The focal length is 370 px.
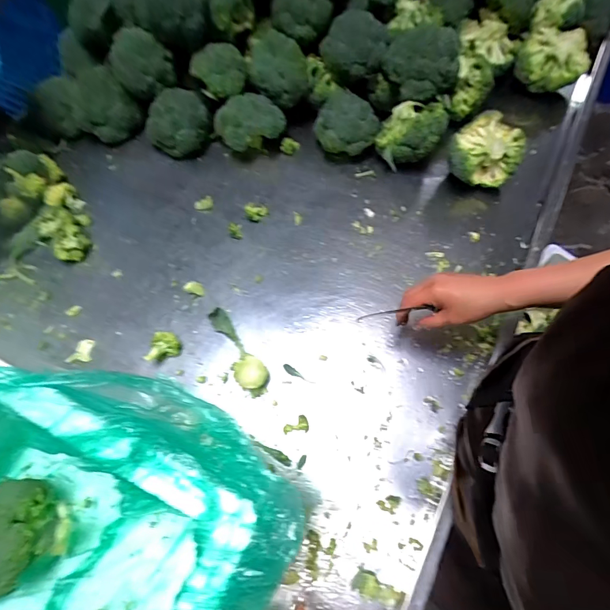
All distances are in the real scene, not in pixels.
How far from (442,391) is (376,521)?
214 millimetres

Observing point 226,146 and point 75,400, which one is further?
point 226,146

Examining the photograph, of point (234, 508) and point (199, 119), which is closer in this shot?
point (234, 508)

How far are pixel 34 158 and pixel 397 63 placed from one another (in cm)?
67.4

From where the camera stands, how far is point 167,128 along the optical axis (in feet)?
2.301

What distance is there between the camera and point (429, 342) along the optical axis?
0.618 meters

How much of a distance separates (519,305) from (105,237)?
0.700 m

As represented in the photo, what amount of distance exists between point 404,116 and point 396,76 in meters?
0.071

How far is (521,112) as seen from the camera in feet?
2.698

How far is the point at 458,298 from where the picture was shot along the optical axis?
47.6 centimetres

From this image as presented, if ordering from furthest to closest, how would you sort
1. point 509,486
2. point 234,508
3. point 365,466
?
point 365,466, point 234,508, point 509,486

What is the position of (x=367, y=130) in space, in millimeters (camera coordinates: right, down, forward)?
(121, -336, 722)

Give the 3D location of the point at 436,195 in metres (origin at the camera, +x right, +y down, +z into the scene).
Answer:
(0.259, -0.216, 0.736)

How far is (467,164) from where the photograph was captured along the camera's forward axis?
0.668 meters

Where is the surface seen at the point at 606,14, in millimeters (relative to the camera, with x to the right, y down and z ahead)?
(623, -602, 774)

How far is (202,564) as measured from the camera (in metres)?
0.292

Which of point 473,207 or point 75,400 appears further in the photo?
point 473,207

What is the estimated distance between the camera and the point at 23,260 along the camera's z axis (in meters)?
0.686

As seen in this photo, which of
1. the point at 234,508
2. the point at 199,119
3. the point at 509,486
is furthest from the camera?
the point at 199,119

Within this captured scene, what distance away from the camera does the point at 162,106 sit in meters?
0.714

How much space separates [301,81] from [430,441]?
26.13 inches

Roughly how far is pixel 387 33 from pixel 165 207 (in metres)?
0.546

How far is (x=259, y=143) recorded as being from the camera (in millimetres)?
762
